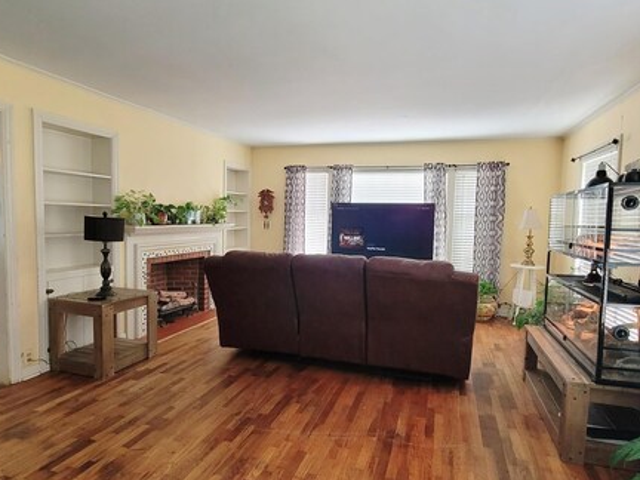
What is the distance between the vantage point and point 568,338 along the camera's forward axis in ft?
8.58

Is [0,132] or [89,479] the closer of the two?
[89,479]

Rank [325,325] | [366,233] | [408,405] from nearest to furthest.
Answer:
1. [408,405]
2. [325,325]
3. [366,233]

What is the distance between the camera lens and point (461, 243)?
5538mm

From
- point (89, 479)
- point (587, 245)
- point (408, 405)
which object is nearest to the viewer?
point (89, 479)

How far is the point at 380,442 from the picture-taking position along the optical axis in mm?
2288

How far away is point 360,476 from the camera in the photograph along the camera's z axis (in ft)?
6.51

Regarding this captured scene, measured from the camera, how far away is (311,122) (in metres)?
4.61

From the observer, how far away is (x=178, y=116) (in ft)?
14.9

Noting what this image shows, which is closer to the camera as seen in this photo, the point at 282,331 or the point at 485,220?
the point at 282,331

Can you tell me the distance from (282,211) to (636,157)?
4530mm

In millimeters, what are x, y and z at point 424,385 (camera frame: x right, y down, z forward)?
(842, 1171, 3066)

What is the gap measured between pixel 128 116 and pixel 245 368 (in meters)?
2.79

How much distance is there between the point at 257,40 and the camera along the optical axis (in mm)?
2503

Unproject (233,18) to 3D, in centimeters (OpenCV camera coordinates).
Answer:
(-48, -125, 223)

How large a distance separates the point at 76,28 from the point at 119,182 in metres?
1.76

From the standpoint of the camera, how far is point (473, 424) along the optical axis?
2481 mm

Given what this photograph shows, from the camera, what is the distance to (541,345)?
2702 millimetres

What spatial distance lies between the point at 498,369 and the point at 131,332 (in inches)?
144

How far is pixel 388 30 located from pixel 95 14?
5.49 ft

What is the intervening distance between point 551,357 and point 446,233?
320 centimetres

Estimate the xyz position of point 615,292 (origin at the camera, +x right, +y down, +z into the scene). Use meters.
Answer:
(1.78, 0.32, 2.27)

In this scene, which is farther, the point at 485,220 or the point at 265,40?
the point at 485,220
